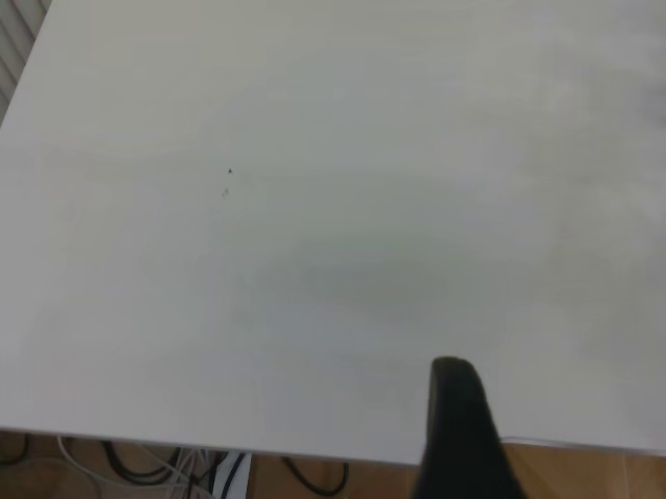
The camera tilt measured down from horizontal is 64°.
